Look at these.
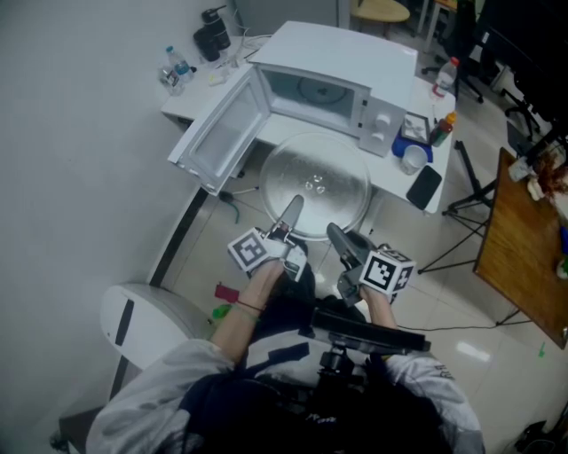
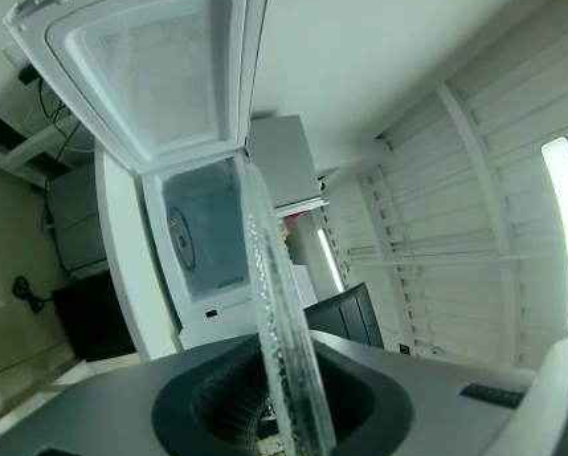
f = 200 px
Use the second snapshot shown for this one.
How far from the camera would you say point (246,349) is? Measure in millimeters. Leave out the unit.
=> 79
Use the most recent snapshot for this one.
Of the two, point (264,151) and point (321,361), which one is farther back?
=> point (264,151)
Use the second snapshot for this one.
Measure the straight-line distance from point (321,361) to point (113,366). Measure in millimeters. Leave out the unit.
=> 1162
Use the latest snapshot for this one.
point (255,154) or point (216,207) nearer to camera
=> point (216,207)
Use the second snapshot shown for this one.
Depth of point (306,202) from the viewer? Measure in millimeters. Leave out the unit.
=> 1160
